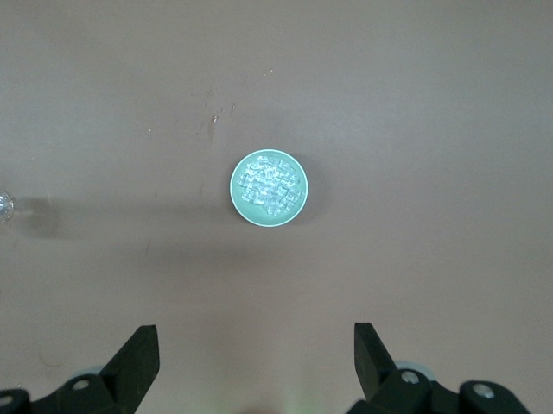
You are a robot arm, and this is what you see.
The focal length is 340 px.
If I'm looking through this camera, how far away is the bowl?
611mm.
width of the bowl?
137mm.
